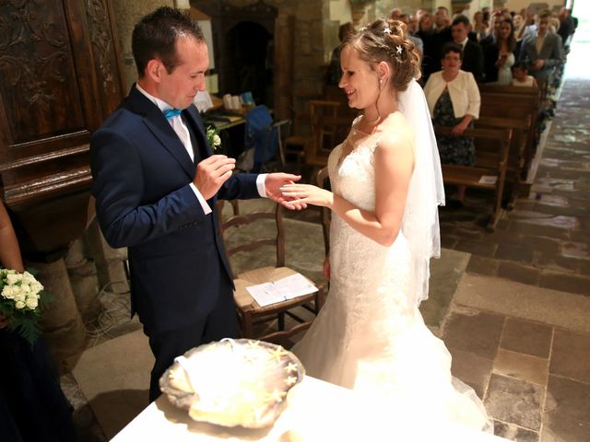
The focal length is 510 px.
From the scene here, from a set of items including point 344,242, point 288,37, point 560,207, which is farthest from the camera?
point 288,37

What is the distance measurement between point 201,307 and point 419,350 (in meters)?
1.06

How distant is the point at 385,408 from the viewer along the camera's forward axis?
55.3 inches

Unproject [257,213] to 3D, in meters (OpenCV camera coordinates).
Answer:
(-0.22, -0.05, 2.95)

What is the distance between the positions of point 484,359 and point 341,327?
1.15 m

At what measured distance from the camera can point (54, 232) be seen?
8.77 ft

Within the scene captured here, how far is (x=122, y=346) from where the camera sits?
10.5 ft

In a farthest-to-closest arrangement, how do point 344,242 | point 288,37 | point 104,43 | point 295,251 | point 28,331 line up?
point 288,37, point 295,251, point 104,43, point 344,242, point 28,331

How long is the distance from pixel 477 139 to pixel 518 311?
2.63m

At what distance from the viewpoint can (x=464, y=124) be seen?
497 cm

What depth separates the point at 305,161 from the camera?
229 inches

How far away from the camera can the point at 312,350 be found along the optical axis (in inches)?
103

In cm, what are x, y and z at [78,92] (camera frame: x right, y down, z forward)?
(-109, -65, 256)

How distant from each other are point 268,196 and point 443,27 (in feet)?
22.5

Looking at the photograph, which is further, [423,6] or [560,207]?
[423,6]

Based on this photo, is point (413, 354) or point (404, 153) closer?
point (404, 153)

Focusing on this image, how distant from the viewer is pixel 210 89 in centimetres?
686

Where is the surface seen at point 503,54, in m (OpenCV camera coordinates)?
(2.94, -2.34, 7.18)

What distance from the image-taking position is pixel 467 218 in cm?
524

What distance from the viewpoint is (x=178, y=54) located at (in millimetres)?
1606

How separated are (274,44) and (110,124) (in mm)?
6395

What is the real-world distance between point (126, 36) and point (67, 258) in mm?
1496

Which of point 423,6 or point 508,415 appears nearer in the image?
point 508,415
